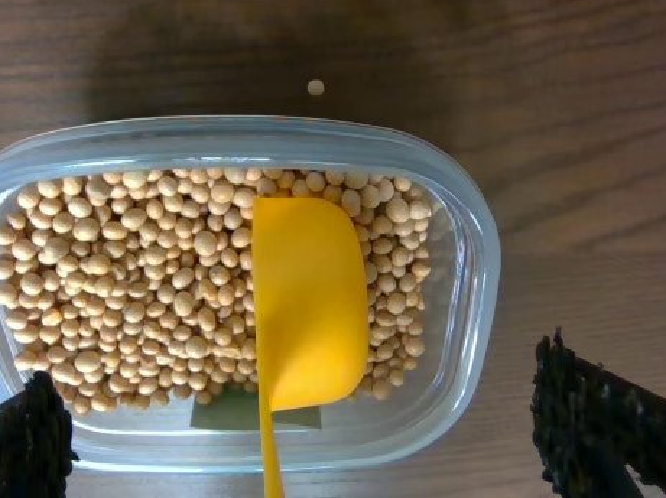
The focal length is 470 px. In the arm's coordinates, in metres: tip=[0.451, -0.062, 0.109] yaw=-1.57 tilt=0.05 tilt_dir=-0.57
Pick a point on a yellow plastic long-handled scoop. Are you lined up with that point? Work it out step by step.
Yellow plastic long-handled scoop: at (308, 266)
Where the gripper would land: (279, 309)
Error right in the picture ≈ 0.009 m
Error up in the picture ≈ 0.010 m
Picture right, in the arm's axes = (cos(yaw), sin(yaw)) = (cos(-1.57), sin(-1.57)) = (0.001, -1.000)
Picture up, in the arm's axes = (-sin(yaw), cos(yaw)) = (1.000, 0.001)
Move = error right × picture right + error up × picture up = 0.009 × (0.001, -1.000) + 0.010 × (1.000, 0.001) = (0.010, -0.009) m
New position = tip + move = (0.451, -0.062) + (0.010, -0.009) = (0.461, -0.071) m
Distance to move = √(0.010² + (-0.009)²) = 0.013 m
Lined up (within 0.02 m)? 0.013 < 0.02, so yes
